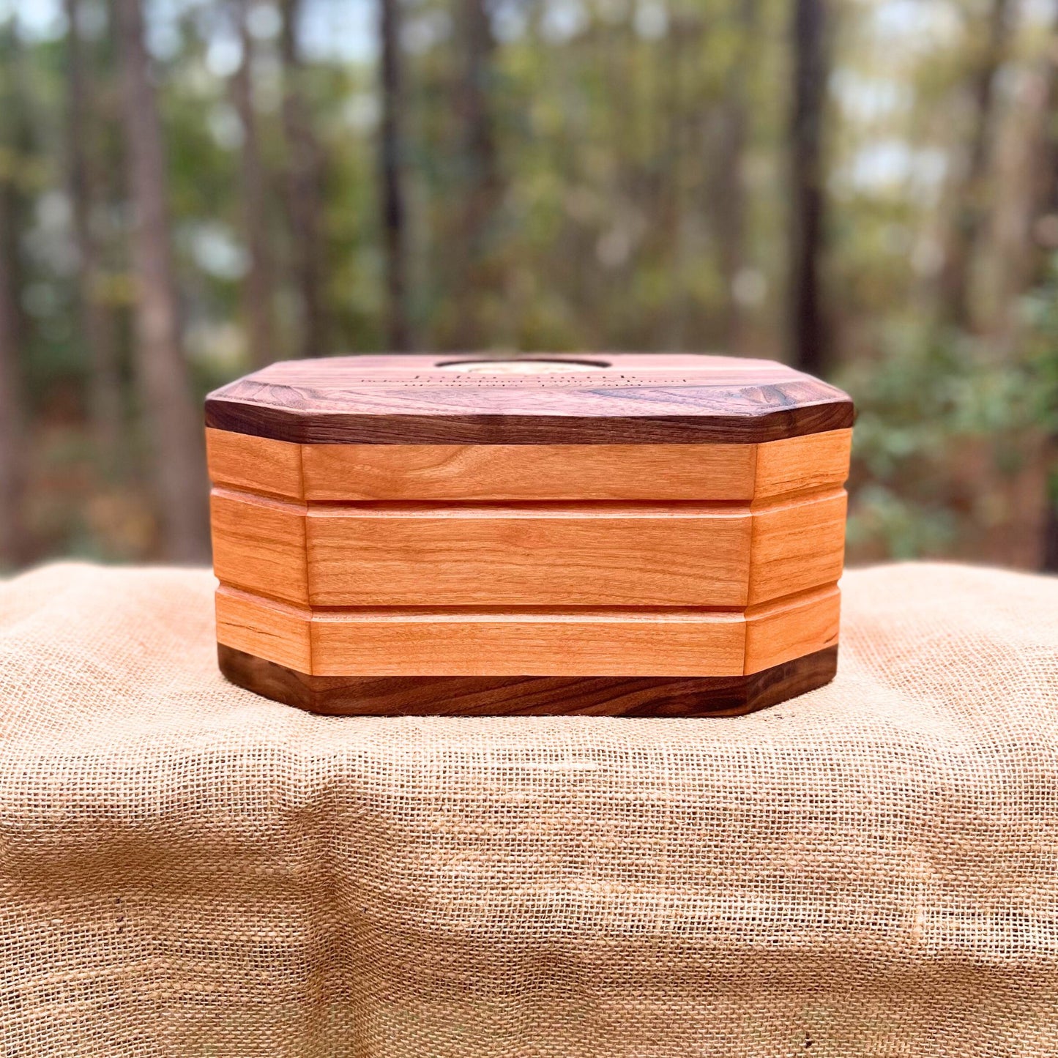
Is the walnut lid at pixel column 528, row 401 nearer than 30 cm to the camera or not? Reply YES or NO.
NO.
